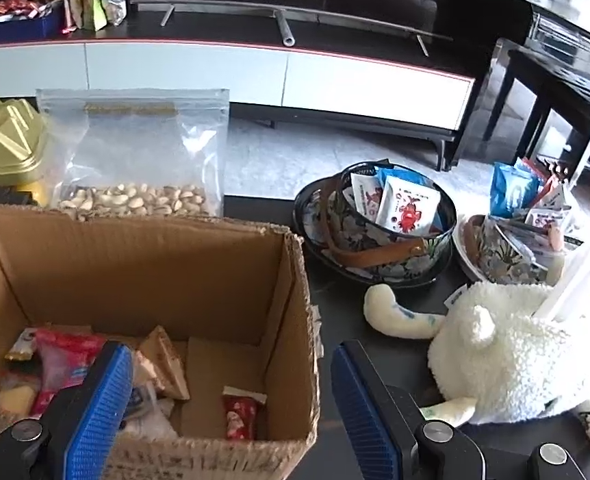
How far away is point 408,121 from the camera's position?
4.670ft

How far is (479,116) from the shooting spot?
4.683 ft

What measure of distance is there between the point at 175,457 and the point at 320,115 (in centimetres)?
131.6

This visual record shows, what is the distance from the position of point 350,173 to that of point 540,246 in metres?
0.253

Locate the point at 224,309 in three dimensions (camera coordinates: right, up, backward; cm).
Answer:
(-5.6, -5.6, -33.3)

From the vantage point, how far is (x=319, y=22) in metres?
1.471

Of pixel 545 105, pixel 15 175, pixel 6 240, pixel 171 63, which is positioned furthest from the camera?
pixel 545 105

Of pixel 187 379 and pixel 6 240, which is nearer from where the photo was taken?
pixel 6 240

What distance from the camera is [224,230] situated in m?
0.275

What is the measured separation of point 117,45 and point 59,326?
3.538 feet

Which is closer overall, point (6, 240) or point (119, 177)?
point (6, 240)

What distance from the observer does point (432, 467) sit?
0.233ft

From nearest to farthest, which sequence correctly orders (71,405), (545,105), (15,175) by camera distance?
(71,405)
(15,175)
(545,105)

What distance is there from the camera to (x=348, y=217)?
0.459 m

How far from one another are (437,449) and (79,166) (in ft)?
1.402

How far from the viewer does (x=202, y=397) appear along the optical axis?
1.061 feet

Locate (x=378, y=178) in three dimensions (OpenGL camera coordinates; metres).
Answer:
(0.100, 0.072, -0.494)

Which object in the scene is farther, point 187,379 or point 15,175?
point 15,175

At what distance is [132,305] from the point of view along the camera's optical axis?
32.3 centimetres

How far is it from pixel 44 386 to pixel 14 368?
0.047 meters

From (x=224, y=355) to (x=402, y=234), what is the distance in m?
0.215

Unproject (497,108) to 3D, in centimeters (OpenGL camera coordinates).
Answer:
(99.7, 61.6, -180.0)

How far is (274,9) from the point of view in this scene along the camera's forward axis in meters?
1.390
